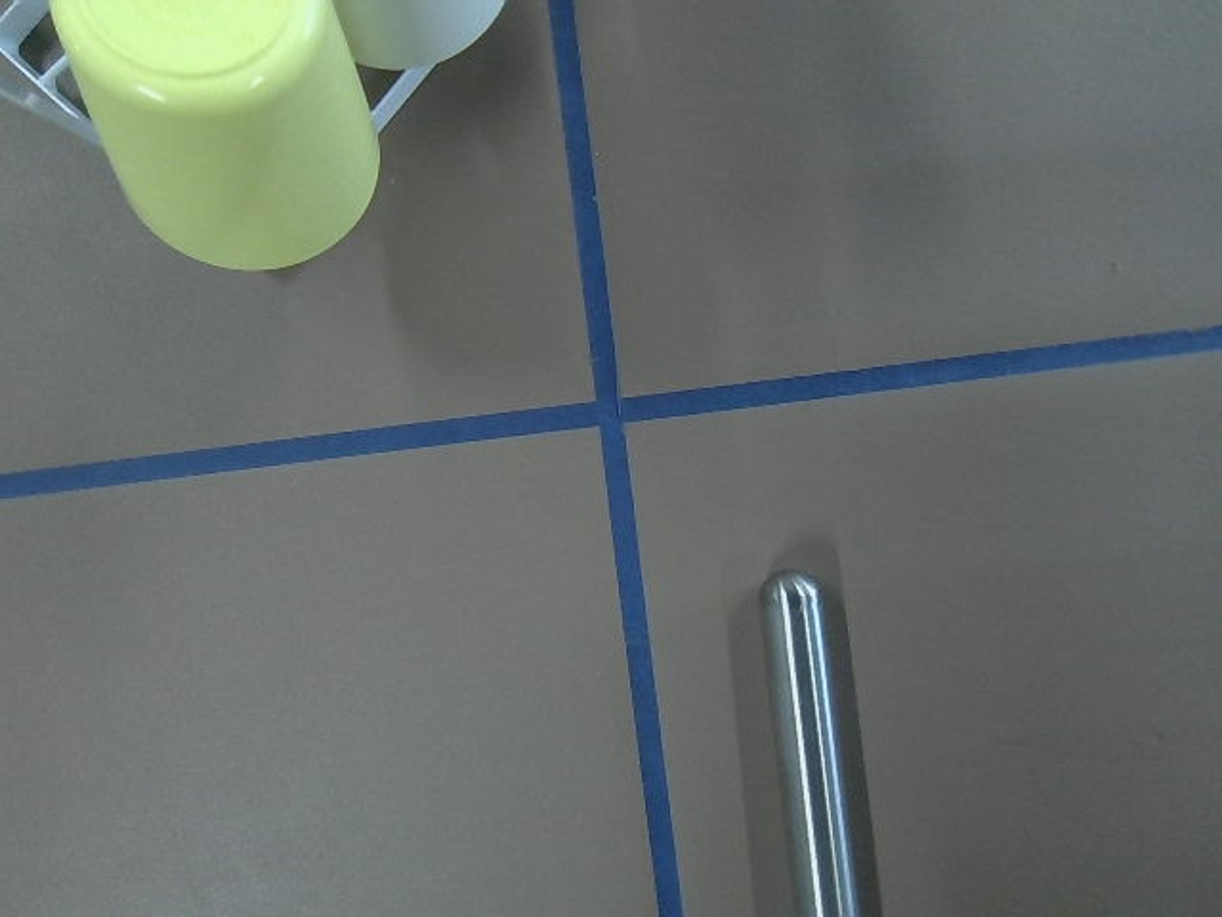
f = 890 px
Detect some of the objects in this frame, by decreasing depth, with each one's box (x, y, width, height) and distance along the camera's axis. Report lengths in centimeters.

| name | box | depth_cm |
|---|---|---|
| silver metal rod | [762, 571, 97, 346] | 35.4 |
| white rack | [0, 0, 432, 143] | 34.1 |
| silver metal rod | [372, 65, 61, 67] | 33.9 |
| yellow cup | [52, 0, 328, 269] | 20.7 |

